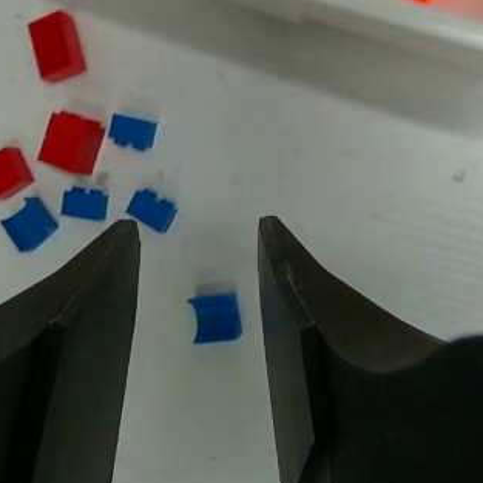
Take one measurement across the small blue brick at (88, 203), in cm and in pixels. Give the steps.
Physical span ≈ 1.7 cm
Edge pixels: (64, 200), (106, 206)
Apparent span = √((106 − 64)² + (206 − 200)²) = 42 px
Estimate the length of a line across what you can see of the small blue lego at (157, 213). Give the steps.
Physical span ≈ 1.8 cm
Edge pixels: (131, 199), (172, 221)
Apparent span = √((172 − 131)² + (221 − 199)²) = 47 px
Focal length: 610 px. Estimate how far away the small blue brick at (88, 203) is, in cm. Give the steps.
Distance from the camera = focal length × physical span ÷ apparent span = 610 × 1.7 ÷ 42 = 24.7 cm
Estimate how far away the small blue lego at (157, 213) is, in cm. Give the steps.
Distance from the camera = focal length × physical span ÷ apparent span = 610 × 1.8 ÷ 47 = 23.4 cm
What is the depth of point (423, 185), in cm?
20.3
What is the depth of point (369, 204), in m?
0.207
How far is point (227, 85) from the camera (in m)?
0.225
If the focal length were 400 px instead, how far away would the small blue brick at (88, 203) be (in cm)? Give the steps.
Distance from the camera = focal length × physical span ÷ apparent span = 400 × 1.7 ÷ 42 = 16.2 cm
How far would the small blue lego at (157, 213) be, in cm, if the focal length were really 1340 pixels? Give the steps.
Distance from the camera = focal length × physical span ÷ apparent span = 1340 × 1.8 ÷ 47 = 51.3 cm
